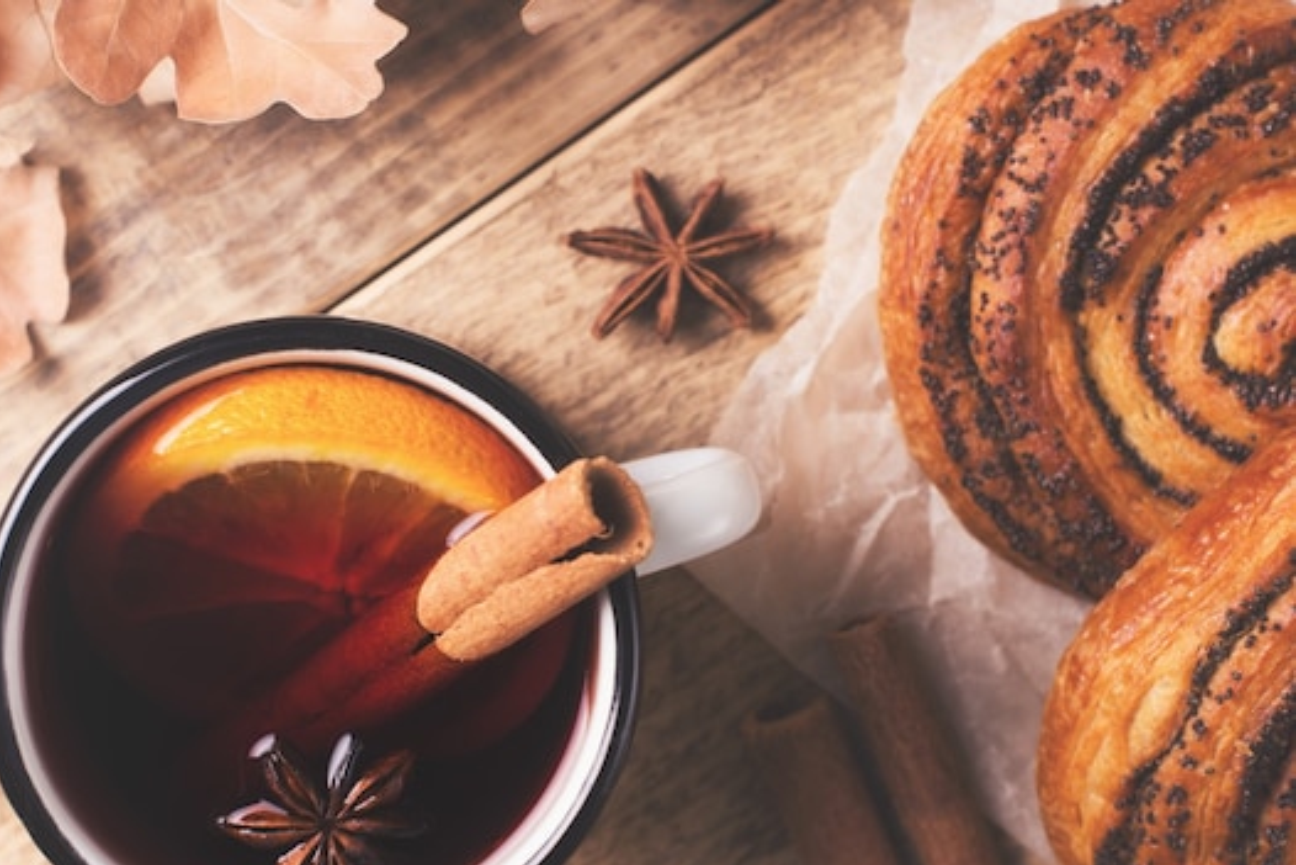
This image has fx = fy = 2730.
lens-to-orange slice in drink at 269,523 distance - 354 mm.
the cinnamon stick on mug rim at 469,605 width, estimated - 13 mm.
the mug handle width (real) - 14 mm.
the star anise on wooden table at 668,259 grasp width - 29 mm.
